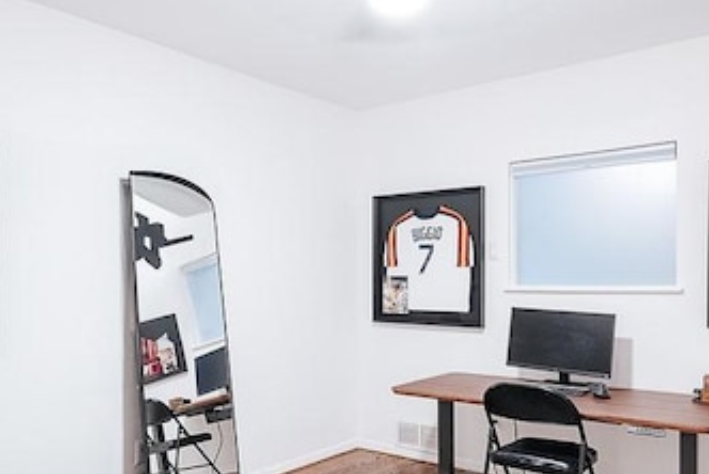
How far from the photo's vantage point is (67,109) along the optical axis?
10.7 ft

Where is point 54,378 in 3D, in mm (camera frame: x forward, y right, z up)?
(3116, -1454, -691)

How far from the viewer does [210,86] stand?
400 centimetres

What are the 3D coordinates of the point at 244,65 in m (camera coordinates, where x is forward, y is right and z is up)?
(4.05, -0.67, 1.03)

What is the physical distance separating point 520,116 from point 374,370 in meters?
2.06

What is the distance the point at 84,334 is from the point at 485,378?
2.39 meters

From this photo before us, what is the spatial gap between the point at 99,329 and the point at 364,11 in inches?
81.0

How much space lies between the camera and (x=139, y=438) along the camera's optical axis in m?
3.36

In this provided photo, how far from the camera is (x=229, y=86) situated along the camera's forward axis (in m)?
4.12

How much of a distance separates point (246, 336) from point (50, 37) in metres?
1.99

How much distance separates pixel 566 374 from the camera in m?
3.72

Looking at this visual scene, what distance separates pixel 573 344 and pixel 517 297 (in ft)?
2.01

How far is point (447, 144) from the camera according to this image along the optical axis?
4611 mm

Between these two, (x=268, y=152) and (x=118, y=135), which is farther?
(x=268, y=152)

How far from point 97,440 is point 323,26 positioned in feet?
7.88

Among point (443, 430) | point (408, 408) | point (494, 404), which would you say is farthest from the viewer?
point (408, 408)

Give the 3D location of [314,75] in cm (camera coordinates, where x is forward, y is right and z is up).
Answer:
(426, -26, 101)

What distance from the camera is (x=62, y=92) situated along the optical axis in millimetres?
3241

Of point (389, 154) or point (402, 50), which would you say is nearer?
point (402, 50)

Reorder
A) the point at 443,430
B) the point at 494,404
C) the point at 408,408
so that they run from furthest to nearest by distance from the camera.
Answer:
the point at 408,408, the point at 443,430, the point at 494,404

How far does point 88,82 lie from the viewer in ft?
11.0

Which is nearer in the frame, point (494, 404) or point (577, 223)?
point (494, 404)

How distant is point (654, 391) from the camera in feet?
11.9
